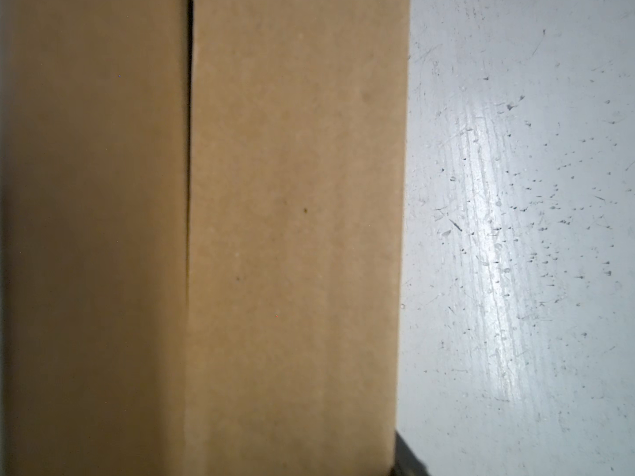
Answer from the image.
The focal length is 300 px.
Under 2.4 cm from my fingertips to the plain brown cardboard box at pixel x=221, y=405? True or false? False.
